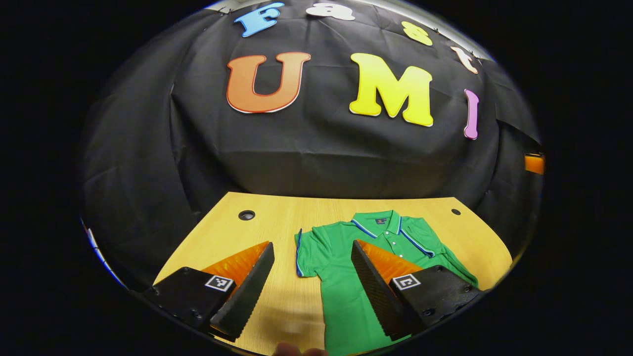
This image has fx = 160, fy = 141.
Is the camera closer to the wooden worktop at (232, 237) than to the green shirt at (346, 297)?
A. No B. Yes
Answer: A.
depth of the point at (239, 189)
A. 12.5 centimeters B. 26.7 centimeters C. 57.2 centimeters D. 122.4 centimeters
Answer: C.
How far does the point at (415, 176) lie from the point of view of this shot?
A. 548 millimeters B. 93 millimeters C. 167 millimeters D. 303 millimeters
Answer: A.
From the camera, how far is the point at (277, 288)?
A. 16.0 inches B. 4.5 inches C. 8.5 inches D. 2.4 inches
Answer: C.
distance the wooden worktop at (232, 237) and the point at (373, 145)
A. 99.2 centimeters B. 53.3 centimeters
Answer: B.
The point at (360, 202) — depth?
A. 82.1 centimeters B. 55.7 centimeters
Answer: B.
